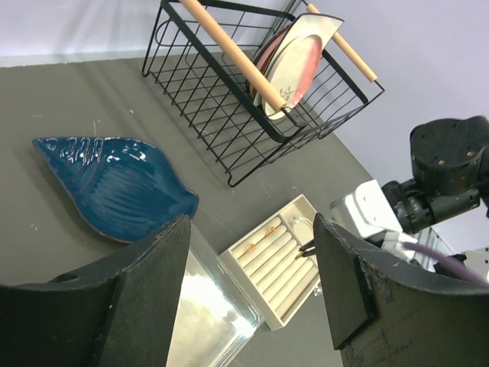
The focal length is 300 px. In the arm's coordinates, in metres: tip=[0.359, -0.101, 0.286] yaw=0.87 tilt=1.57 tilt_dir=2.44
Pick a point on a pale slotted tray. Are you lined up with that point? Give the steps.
Pale slotted tray: at (279, 282)
Going straight down, the gripper lands at: (130, 337)
Offset right in the picture ~ 0.200 m
Offset up in the picture ~ 0.102 m
Picture right, in the arm's axes = (cos(yaw), sin(yaw)) = (cos(0.87), sin(0.87)) = (0.645, 0.764)
Picture up, in the arm's axes = (-sin(yaw), cos(yaw)) = (-0.764, 0.645)
Move = offset right * picture right + offset up * picture up = 0.200 * (0.645, 0.764) + 0.102 * (-0.764, 0.645) = (0.051, 0.219) m
New position = tip + move = (0.359, -0.101) + (0.051, 0.219) = (0.410, 0.118) m
Length of the move = sqrt(0.051**2 + 0.219**2) = 0.225 m
Lined up (within 0.02 m)? 0.225 >= 0.02, so no
